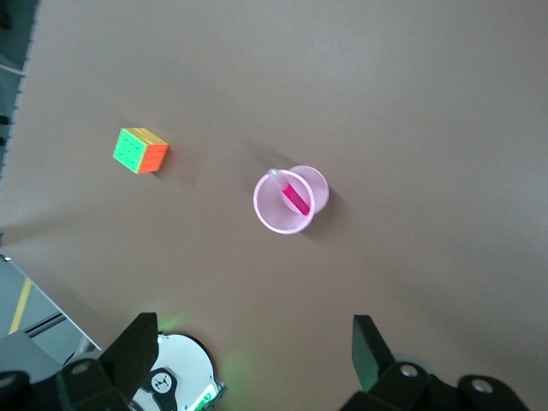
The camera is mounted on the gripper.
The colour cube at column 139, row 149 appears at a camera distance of 58 cm.
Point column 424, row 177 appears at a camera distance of 48 cm.
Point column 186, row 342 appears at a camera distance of 70 cm.
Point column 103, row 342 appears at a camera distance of 83 cm.
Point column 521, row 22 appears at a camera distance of 40 cm.
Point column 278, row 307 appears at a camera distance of 62 cm.
